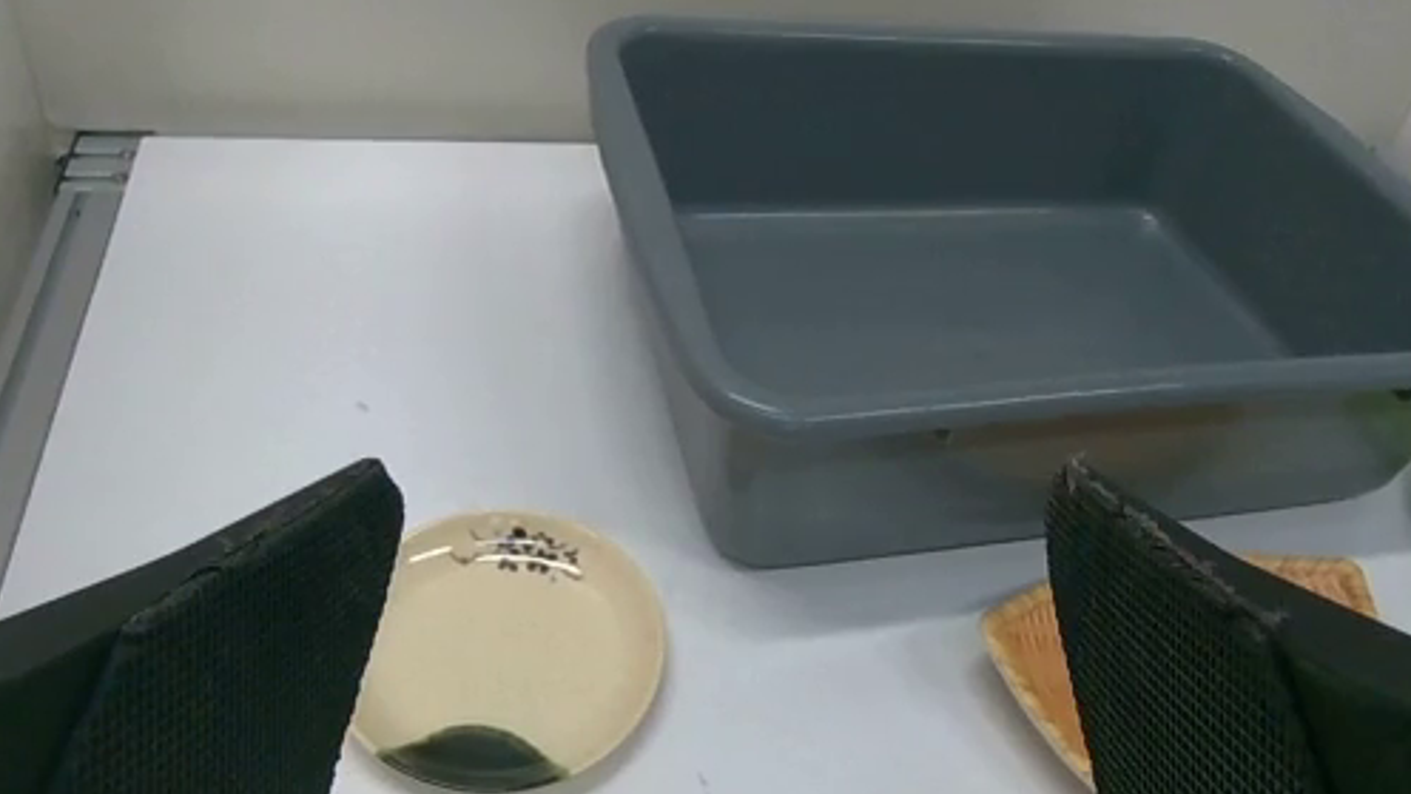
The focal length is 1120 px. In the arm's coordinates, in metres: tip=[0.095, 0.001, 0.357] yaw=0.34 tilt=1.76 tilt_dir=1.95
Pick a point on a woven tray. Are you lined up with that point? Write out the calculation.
Woven tray: pixel (1022, 624)
Spot straight below the gripper: below the picture
Offset right in the picture: about 0.191 m
Offset up in the picture: about 0.238 m
Picture right, in the arm's axes = (cos(yaw), sin(yaw)) = (cos(0.34), sin(0.34)) = (0.943, 0.333)
Picture up, in the arm's axes = (-sin(yaw), cos(yaw)) = (-0.333, 0.943)
Move = offset right * picture right + offset up * picture up = 0.191 * (0.943, 0.333) + 0.238 * (-0.333, 0.943) = (0.101, 0.288) m
Target = tip + move = (0.095, 0.001) + (0.101, 0.288) = (0.196, 0.289) m
Length of the move = sqrt(0.101^2 + 0.288^2) = 0.305 m
Lined up (within 0.02 m)? 0.305 >= 0.02, so no
